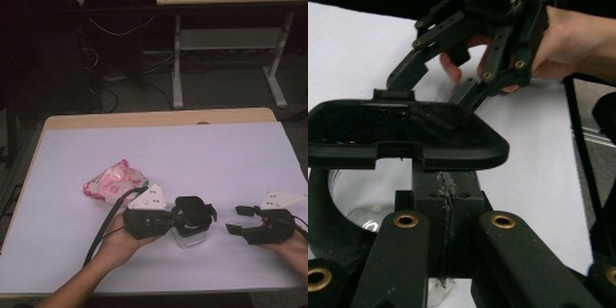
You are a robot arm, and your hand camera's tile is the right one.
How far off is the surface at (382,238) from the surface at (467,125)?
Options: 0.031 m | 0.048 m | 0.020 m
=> 0.048 m
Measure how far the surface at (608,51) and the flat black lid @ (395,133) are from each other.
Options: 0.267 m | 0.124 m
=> 0.267 m
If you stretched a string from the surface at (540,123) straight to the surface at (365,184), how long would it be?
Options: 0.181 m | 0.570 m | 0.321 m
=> 0.181 m
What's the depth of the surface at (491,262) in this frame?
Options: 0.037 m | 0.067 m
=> 0.067 m
